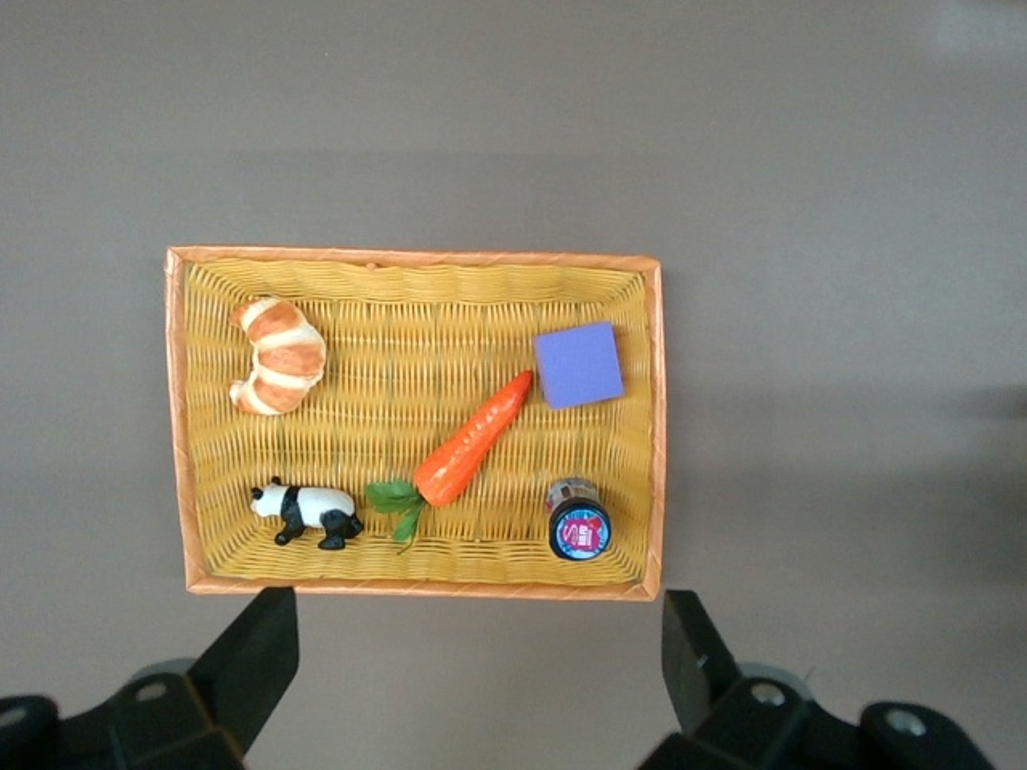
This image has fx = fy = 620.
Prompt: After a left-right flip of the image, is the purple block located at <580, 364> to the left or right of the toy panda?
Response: left

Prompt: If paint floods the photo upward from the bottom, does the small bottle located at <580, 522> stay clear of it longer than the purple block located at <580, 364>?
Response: no

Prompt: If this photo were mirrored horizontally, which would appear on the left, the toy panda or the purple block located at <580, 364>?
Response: the purple block

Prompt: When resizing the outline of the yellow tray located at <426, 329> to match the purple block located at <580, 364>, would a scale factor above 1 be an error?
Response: yes

